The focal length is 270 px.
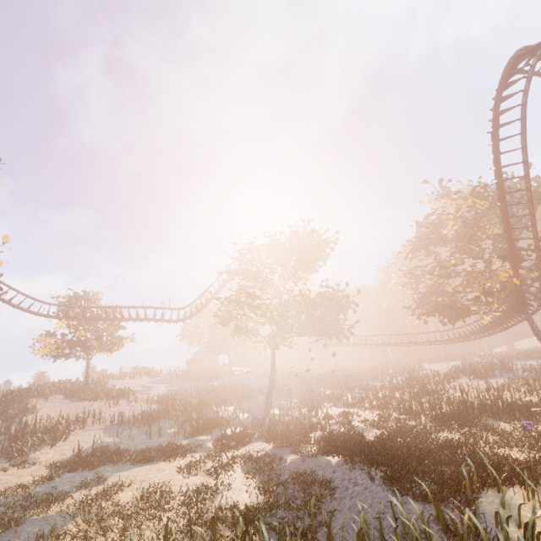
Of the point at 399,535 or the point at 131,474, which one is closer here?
the point at 399,535

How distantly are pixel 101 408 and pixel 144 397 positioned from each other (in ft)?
23.7

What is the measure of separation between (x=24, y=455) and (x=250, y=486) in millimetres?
15427

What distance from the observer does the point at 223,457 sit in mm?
14320

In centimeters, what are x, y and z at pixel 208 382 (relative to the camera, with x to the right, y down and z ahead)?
(-945, 1703, 4112)

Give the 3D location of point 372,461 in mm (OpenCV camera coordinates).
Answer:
(4545, 8506, 12070)

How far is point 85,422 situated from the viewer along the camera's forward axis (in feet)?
69.9

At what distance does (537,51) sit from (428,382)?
28.3m

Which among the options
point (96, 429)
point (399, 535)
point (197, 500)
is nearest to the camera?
point (399, 535)

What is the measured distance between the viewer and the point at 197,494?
1041 cm

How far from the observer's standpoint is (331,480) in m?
10.6

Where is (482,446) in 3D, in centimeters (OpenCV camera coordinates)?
(1037, 863, 1325)

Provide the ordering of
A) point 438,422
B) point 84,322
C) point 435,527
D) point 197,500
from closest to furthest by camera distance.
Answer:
1. point 435,527
2. point 197,500
3. point 438,422
4. point 84,322

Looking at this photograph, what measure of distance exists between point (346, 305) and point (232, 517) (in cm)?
1513

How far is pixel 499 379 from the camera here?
28.5 metres

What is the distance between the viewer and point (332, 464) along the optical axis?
1214 cm

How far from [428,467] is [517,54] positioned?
25.8 metres

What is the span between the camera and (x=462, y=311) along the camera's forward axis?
25297 millimetres

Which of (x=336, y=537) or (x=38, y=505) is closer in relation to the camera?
(x=336, y=537)

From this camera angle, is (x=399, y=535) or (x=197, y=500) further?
(x=197, y=500)

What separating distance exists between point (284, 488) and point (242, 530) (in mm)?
3439

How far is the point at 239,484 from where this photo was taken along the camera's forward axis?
1108 centimetres

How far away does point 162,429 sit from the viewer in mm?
20031
